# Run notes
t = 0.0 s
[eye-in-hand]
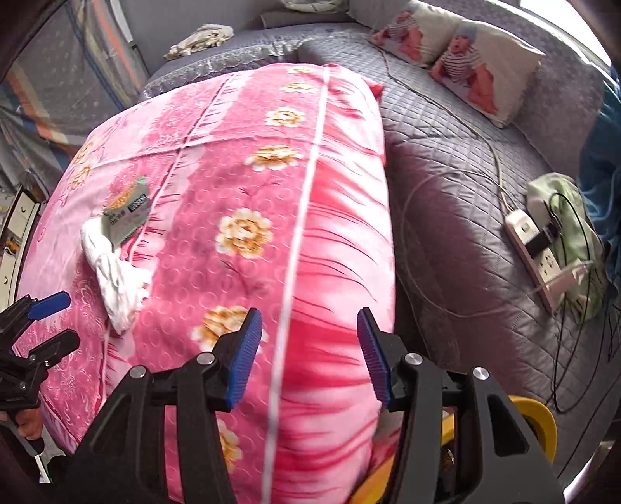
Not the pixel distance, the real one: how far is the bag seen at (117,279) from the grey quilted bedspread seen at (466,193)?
519 mm.
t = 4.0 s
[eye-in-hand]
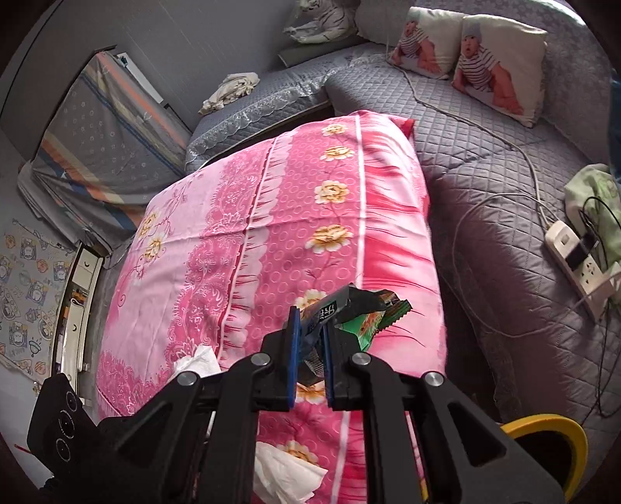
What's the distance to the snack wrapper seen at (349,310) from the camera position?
118 mm.
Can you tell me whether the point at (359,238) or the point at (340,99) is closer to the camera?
The point at (359,238).
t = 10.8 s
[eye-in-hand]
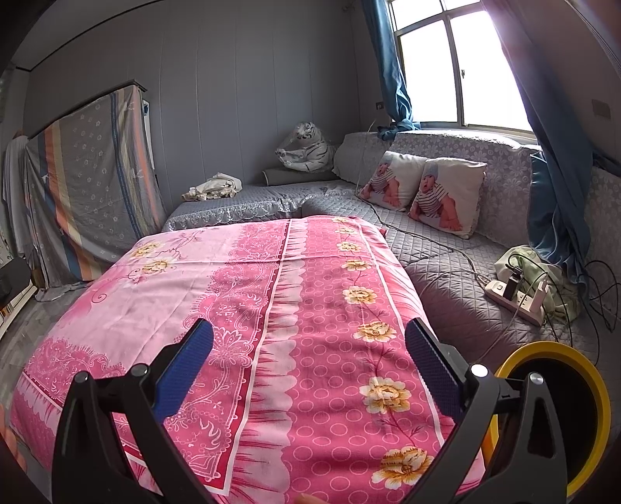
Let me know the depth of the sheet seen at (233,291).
392 mm.
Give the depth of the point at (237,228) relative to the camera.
647 mm.
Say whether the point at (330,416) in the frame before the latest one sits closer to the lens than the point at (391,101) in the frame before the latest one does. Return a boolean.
True
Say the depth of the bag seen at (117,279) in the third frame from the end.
167 mm.
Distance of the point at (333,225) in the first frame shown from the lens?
205 mm.
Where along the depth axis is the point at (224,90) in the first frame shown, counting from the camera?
327 mm.
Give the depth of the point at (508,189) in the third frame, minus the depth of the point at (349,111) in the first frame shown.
474 mm.
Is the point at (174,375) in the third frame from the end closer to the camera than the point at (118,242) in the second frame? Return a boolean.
True
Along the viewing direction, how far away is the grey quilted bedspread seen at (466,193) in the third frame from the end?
358 mm.
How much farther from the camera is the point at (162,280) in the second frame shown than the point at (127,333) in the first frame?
255 mm.
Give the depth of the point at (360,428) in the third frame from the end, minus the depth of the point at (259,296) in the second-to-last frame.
-142 mm.
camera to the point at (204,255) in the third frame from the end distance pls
189 mm.
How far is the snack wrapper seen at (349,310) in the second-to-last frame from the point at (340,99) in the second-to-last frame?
1076 mm.
